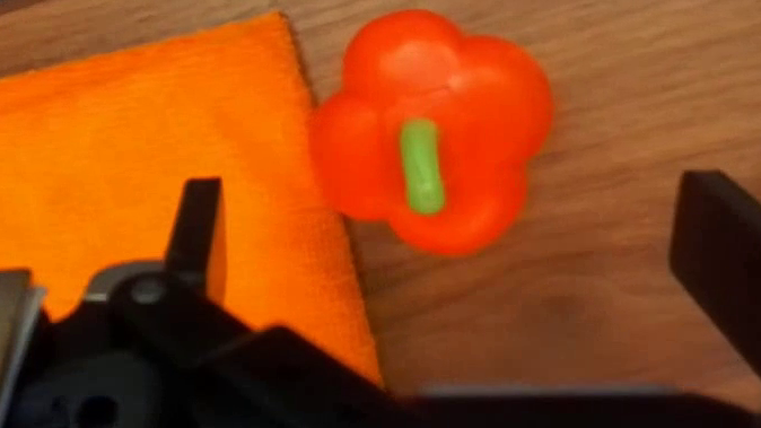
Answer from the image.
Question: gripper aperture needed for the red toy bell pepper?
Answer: 42 mm

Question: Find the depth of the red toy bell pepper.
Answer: 158 mm

